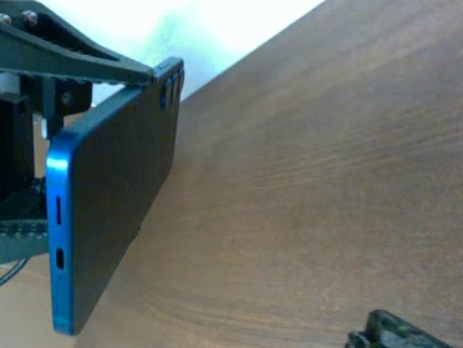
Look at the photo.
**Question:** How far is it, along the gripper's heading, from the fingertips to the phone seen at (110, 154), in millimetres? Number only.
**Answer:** 61

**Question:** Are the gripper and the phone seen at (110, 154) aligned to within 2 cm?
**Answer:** Nope

